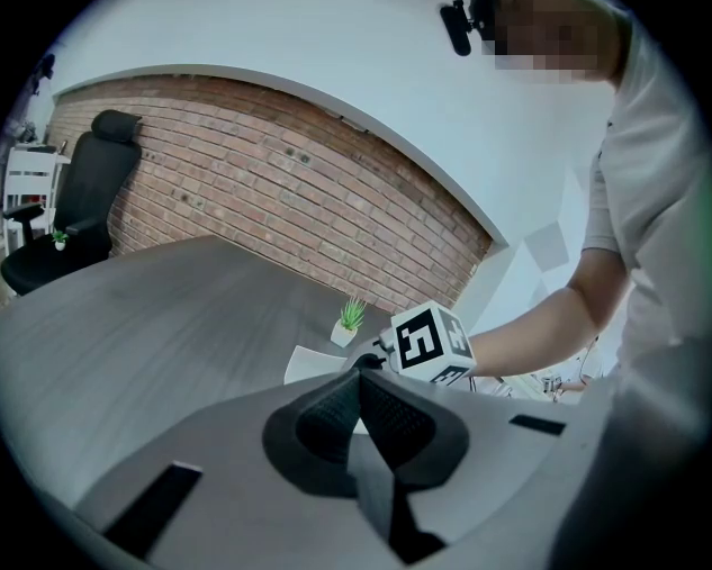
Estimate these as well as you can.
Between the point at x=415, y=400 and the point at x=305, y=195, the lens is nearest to the point at x=415, y=400.
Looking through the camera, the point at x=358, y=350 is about 0.24 meters away.
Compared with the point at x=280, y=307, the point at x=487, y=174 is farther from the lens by 0.15 meters.
